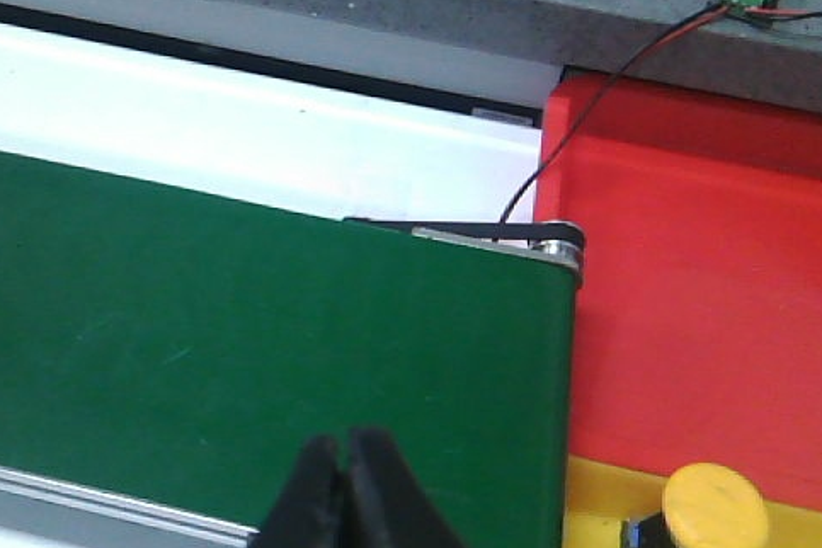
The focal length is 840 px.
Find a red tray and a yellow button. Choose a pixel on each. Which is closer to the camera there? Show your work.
Red tray: pixel (730, 341), depth: about 44.1 cm
Yellow button: pixel (715, 514), depth: about 30.7 cm
Comparison: 30.7 < 44.1
Closer to the camera: yellow button
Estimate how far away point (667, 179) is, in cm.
50.9
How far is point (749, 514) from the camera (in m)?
0.308
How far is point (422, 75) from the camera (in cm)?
53.4
